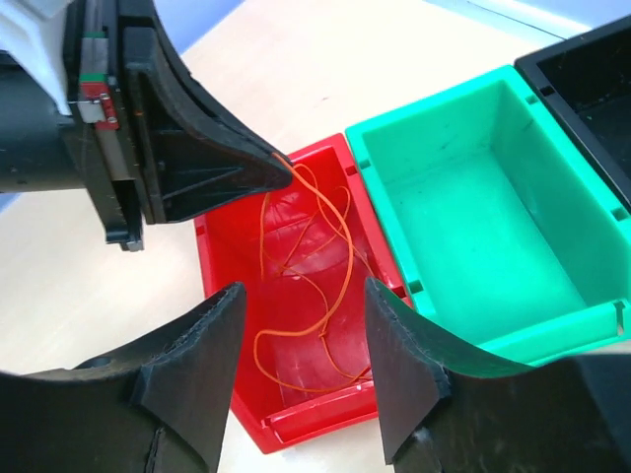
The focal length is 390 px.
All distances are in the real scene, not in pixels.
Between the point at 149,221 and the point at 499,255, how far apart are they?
0.774 feet

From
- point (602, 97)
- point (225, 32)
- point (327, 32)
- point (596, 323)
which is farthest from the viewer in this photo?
point (225, 32)

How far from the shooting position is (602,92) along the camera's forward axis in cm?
28.8

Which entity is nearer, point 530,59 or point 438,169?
point 530,59

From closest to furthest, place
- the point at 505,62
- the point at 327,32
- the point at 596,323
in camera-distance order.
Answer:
the point at 596,323 → the point at 505,62 → the point at 327,32

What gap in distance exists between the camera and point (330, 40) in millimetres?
431

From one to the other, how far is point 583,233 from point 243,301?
20.7 cm

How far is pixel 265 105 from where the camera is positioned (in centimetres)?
41.6

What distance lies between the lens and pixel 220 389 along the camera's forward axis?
0.108 m

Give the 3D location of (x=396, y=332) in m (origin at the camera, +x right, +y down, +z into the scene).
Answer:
(0.019, 0.022, 0.092)

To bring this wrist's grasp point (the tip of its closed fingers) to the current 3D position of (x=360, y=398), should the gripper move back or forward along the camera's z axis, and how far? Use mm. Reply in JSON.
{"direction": "forward", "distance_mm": 82}

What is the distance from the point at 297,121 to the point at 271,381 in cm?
25.0

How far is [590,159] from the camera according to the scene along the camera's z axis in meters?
0.217

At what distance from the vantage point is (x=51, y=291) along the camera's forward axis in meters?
0.391

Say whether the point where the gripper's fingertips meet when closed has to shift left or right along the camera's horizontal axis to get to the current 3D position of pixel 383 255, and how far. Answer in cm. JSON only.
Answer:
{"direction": "right", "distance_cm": 4.3}

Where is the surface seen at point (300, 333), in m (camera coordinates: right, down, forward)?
(-0.013, 0.072, 0.299)

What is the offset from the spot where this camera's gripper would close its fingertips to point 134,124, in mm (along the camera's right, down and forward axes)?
(-67, -64, 3)

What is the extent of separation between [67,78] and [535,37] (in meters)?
0.397

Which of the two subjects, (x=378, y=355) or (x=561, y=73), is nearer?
(x=378, y=355)

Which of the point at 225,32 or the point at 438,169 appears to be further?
the point at 225,32

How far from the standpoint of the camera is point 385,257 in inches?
8.93

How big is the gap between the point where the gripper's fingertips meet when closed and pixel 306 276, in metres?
0.169

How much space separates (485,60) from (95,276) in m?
0.430

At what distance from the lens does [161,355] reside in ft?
0.259

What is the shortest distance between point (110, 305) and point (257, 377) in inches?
7.41

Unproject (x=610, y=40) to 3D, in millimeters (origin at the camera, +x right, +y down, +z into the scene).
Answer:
(192, -130, 252)

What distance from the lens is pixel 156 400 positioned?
6.7 centimetres
